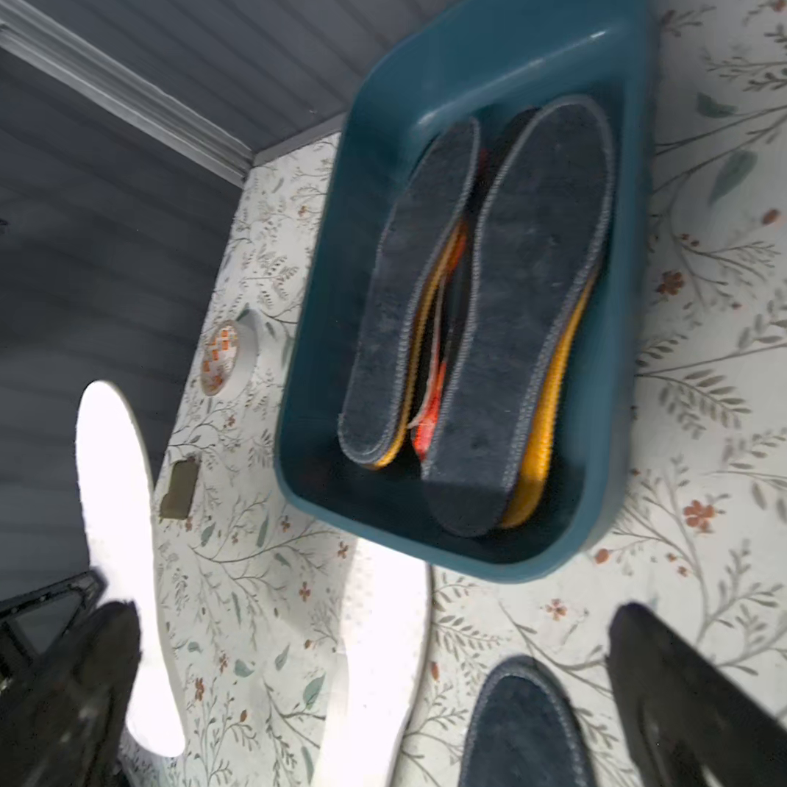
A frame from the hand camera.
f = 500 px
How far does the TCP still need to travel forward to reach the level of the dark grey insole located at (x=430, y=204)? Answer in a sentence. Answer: The dark grey insole located at (x=430, y=204) lies ahead of the gripper tips, along the gripper axis, by 31.3 centimeters.
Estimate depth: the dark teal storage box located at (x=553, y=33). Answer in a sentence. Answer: Seen from the camera, the dark teal storage box lies at a depth of 34.6 centimeters.
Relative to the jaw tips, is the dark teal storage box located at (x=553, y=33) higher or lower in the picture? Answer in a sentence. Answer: In the picture, the dark teal storage box located at (x=553, y=33) appears higher than the jaw tips.
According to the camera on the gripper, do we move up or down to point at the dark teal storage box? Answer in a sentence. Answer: As shown by the wrist cam, the gripper reaches the dark teal storage box in aim by moving up.
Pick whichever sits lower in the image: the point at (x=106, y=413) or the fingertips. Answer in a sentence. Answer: The fingertips are lower in the image.
